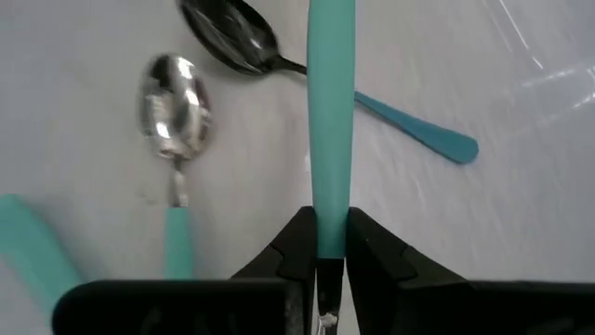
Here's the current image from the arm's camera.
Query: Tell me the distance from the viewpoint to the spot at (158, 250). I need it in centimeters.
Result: 16.2
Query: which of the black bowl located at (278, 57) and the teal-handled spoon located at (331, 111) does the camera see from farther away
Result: black bowl
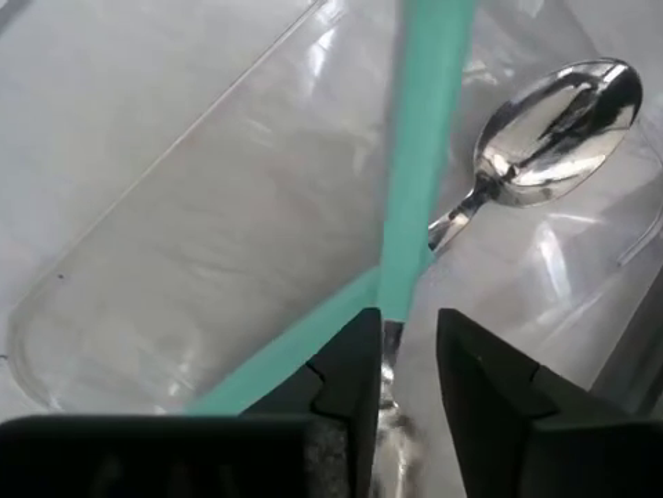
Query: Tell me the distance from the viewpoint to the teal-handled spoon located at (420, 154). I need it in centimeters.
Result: 15.0
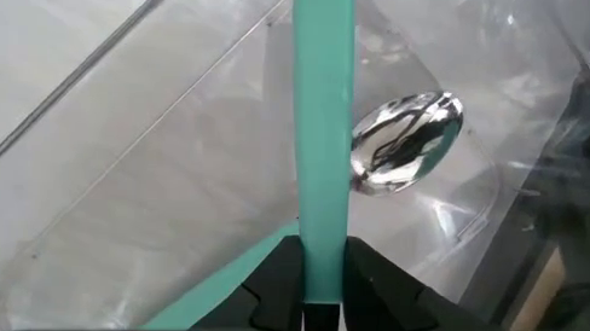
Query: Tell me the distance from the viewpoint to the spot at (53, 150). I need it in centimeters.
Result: 16.6
